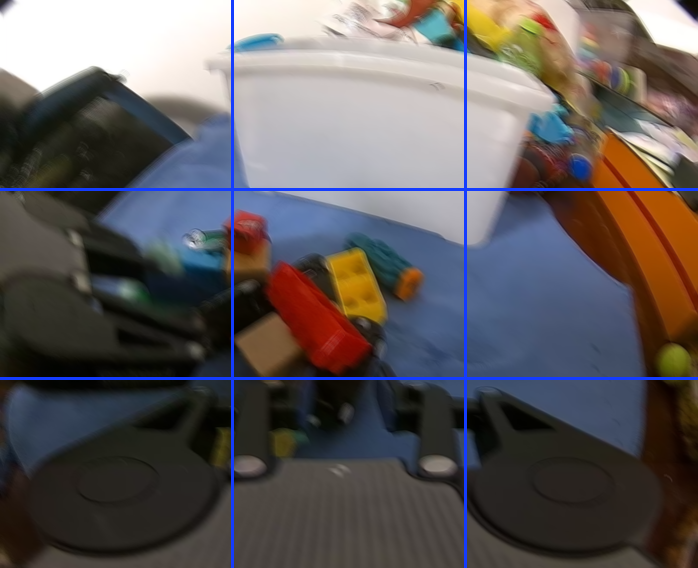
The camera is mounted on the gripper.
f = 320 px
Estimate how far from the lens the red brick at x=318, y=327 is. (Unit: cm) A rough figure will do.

15 cm

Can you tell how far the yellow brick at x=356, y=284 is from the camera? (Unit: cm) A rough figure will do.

20 cm

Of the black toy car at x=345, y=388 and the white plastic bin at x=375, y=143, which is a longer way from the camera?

the white plastic bin

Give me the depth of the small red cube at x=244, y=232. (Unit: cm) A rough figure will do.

19 cm

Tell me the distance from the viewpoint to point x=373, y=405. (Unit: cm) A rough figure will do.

17 cm

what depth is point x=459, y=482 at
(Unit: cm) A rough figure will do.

5 cm

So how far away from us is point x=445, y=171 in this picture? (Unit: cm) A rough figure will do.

22 cm

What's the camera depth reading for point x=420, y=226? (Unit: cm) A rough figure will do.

26 cm

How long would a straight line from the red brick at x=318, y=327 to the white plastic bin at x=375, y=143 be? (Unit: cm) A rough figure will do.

15 cm

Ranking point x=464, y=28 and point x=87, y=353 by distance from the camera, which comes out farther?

point x=464, y=28

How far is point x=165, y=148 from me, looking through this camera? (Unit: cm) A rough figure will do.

66 cm

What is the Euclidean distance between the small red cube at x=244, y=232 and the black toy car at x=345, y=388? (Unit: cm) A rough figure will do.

11 cm

